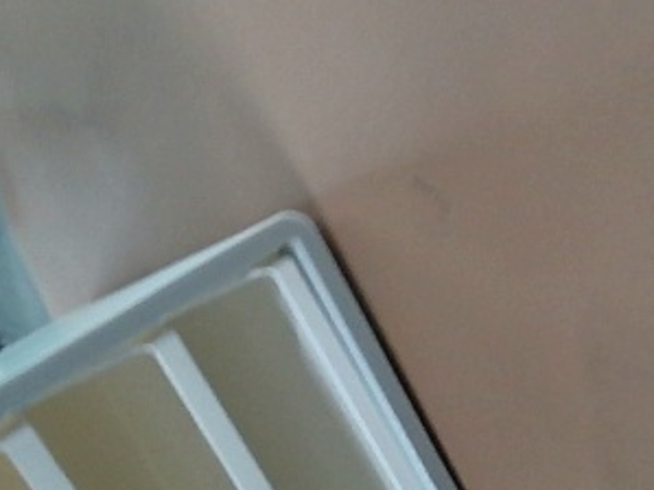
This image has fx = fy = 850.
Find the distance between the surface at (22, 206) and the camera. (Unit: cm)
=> 70.4 centimeters
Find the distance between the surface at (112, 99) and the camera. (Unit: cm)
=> 49.9 centimeters
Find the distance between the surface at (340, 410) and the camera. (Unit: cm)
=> 40.6 centimeters
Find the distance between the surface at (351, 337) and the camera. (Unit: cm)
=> 39.7 centimeters
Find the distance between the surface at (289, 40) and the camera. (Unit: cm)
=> 35.5 centimeters
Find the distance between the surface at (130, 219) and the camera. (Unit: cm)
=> 55.8 centimeters
